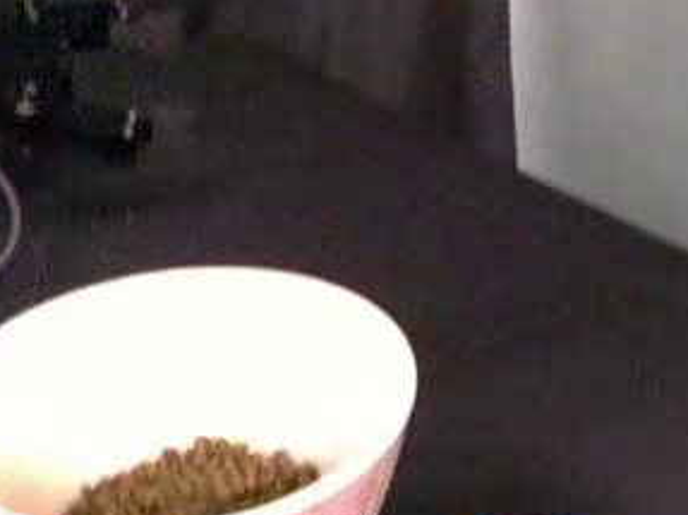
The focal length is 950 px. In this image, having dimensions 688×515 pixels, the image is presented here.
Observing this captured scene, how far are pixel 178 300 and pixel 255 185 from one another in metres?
0.276

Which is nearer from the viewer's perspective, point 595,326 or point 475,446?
point 475,446

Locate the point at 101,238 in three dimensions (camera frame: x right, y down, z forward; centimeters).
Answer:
(-13.0, -1.1, 53.9)

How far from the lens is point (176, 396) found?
0.339 metres

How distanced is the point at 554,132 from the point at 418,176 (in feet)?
1.459

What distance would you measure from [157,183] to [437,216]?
0.181m

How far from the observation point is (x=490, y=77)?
0.911 m

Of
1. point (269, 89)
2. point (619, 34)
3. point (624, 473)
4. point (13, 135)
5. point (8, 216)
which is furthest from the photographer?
point (619, 34)

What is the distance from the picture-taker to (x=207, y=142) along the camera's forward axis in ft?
2.215

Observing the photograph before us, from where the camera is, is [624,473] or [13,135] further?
[13,135]

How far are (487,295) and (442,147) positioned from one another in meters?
0.205

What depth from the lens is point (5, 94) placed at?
41.4 cm

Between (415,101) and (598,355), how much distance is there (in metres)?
0.601

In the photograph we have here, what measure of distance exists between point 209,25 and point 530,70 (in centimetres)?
34.3

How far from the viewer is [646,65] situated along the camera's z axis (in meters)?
0.864

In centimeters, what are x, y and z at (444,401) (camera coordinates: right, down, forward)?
(4.3, 6.0, 39.6)

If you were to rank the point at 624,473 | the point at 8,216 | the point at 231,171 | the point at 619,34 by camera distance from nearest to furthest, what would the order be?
the point at 624,473
the point at 8,216
the point at 231,171
the point at 619,34

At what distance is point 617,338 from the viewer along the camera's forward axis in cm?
42.8

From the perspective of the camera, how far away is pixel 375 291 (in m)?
0.481

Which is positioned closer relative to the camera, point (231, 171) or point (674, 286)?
point (674, 286)

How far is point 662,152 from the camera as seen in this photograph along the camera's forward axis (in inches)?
34.46

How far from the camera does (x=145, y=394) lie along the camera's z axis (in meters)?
0.335

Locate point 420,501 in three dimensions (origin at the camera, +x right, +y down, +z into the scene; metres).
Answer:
(0.028, 0.087, 0.342)
